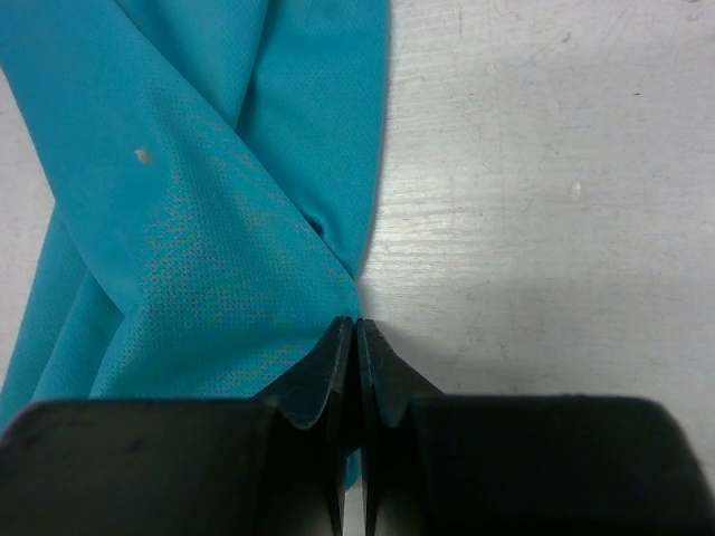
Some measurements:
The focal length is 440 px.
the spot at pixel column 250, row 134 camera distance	159 mm
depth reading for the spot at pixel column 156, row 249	135 mm
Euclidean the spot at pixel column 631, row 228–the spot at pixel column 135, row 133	166 mm
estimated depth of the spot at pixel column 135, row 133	151 mm
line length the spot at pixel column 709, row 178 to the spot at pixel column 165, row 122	173 mm
